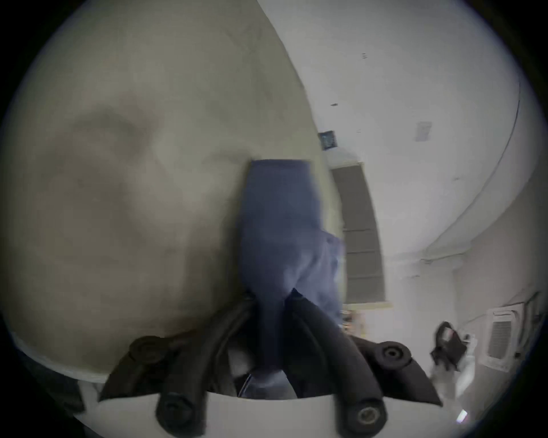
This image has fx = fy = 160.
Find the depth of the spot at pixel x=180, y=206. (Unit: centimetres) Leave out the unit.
6.9
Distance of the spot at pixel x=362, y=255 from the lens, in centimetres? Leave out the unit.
93.4
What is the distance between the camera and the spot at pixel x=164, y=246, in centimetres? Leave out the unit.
6.1
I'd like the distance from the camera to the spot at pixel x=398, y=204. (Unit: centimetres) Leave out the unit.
182.7
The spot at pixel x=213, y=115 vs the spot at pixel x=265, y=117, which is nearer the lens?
spot at pixel x=213, y=115
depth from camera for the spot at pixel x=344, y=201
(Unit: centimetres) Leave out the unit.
116.2
